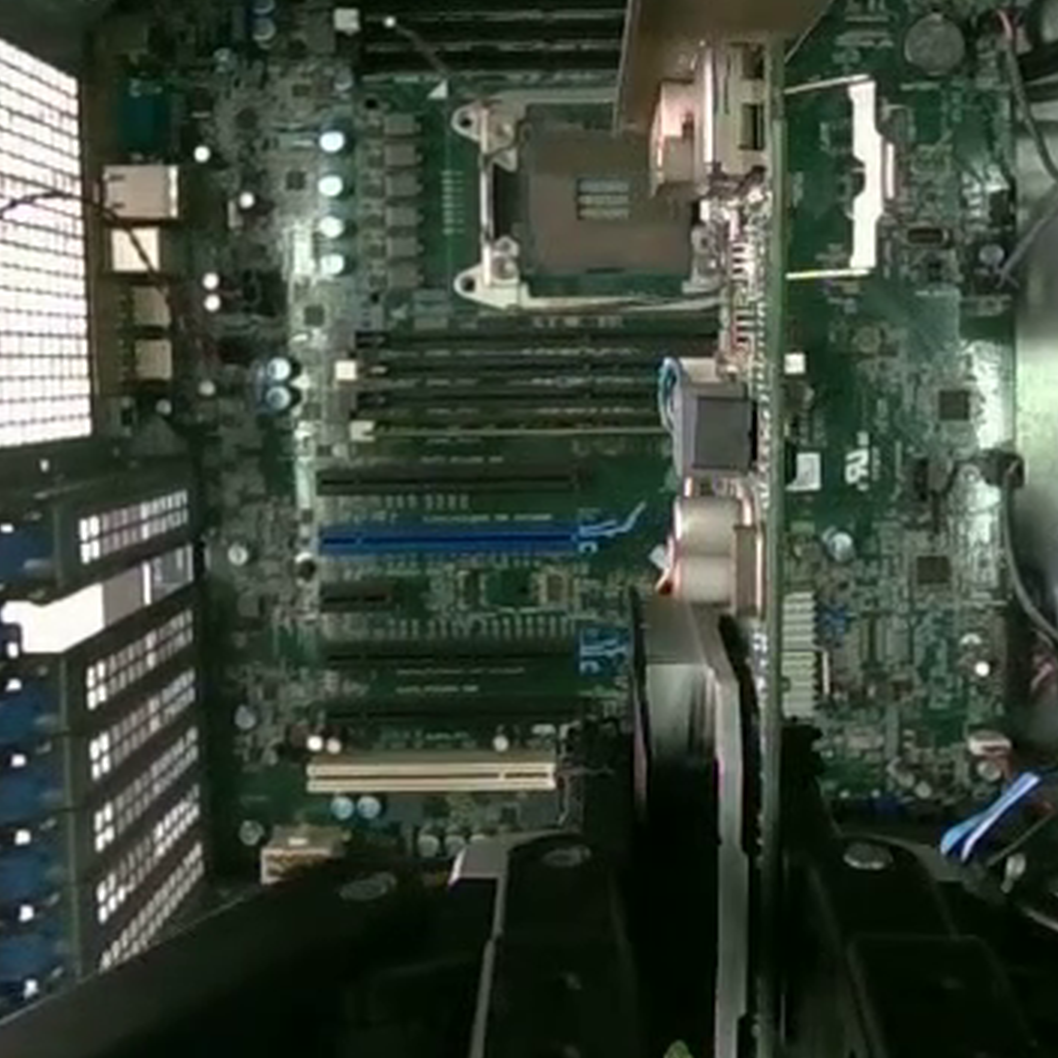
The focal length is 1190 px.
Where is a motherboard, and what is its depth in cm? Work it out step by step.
Pixel: (425, 314)
Endpoints: (142, 411), (1010, 389)
Size in the image = sqrt((1010 - 142)^2 + (411 - 389)^2) = 868 px
Real size ≈ 29.9 cm
Distance = focal length * real size / size in the image = 1190 * 29.9 / 868 = 41.0 cm
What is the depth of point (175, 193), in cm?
37.9
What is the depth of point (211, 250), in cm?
40.6
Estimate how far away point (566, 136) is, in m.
0.405
